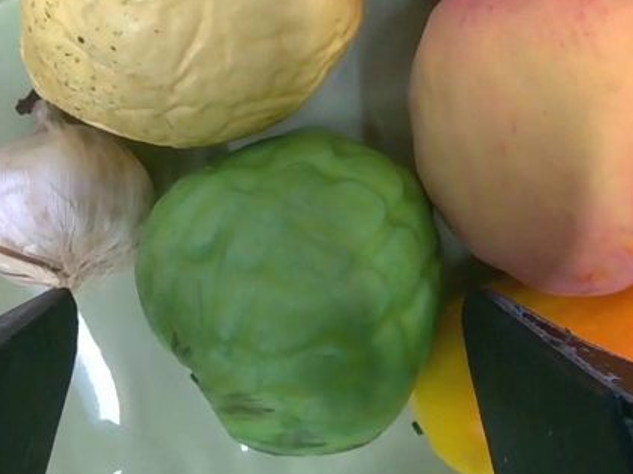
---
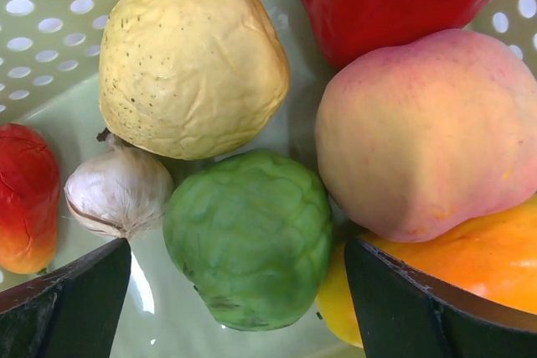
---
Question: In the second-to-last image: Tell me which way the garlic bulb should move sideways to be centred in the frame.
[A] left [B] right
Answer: [B]

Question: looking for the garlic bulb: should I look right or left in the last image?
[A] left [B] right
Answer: [A]

